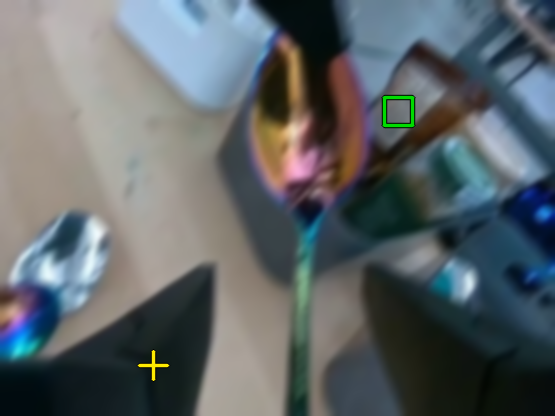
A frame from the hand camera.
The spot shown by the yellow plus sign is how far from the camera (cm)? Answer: 5.7
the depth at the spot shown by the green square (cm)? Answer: 32.4
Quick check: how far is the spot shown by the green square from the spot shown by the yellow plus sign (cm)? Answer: 30.9
